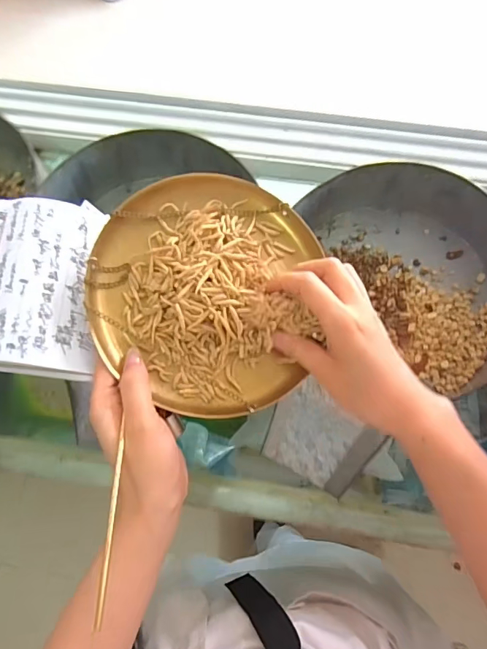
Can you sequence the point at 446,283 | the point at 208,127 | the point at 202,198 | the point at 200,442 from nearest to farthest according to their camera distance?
1. the point at 202,198
2. the point at 446,283
3. the point at 208,127
4. the point at 200,442

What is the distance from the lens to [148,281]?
33.4 centimetres

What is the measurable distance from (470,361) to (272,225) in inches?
11.28

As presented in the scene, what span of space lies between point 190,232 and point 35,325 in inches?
5.06

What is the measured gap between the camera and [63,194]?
0.534 meters

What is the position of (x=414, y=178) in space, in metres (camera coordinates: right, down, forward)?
(0.190, -0.157, 0.508)

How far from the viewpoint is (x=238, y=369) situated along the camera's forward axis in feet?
1.097

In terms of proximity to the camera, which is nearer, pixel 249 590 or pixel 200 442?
pixel 249 590

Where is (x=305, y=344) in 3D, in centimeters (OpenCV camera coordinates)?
(4.6, 1.7, 32.3)

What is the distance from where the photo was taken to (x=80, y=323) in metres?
0.325

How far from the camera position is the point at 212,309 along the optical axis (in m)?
0.322

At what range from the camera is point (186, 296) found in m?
0.323

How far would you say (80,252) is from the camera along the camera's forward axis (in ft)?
1.112

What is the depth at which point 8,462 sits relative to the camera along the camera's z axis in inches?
18.50

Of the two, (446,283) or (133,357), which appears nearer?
(133,357)

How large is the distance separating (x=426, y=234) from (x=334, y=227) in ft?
0.363

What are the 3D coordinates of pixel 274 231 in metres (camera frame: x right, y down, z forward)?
(0.025, -0.072, 0.364)

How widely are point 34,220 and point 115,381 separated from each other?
0.447 ft

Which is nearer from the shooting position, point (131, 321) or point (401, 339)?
point (131, 321)

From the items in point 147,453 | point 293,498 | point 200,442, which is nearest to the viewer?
point 147,453

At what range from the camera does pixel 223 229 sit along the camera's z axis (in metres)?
0.348

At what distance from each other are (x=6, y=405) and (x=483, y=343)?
2.078 ft

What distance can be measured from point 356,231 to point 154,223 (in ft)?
0.988
